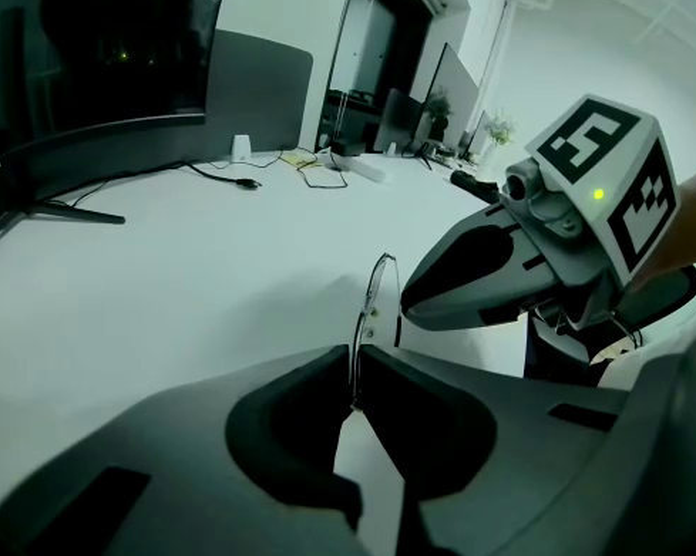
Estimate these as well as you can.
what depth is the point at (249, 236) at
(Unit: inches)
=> 9.7 inches
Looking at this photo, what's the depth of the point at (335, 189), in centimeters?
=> 40.0 centimeters
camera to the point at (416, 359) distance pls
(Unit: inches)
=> 3.8 inches
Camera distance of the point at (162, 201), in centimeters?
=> 24.7 centimeters
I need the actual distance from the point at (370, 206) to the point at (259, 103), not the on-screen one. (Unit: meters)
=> 0.324 meters
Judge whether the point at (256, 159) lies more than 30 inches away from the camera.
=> No
